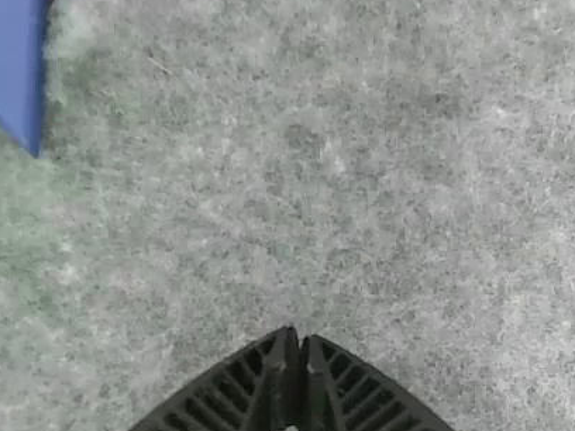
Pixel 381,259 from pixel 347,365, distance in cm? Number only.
3.3
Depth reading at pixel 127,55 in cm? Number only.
13.7
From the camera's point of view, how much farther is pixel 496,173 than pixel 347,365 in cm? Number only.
3.4
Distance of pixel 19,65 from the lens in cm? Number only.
12.6
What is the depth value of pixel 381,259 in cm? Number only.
14.2
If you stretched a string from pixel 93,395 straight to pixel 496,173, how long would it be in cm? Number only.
10.1
